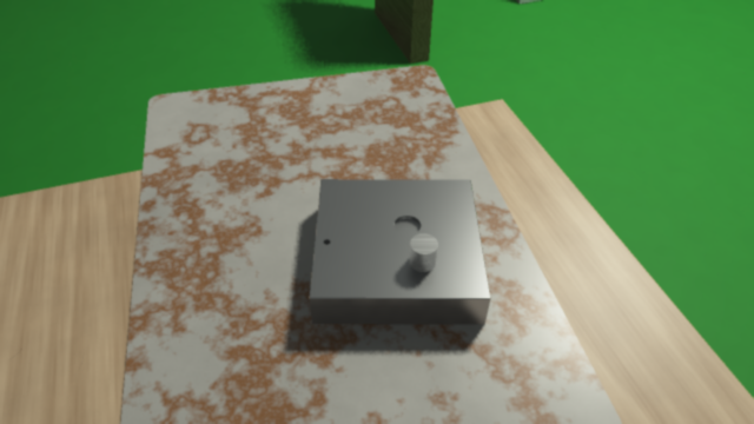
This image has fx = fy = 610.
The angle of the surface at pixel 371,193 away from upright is 90 deg.
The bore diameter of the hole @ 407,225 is 20mm.
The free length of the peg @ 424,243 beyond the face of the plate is 18mm.
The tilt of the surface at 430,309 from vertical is 0 deg.
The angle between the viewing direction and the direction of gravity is 45 deg.
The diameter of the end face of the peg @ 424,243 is 19mm.
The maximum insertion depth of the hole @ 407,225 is 4mm.
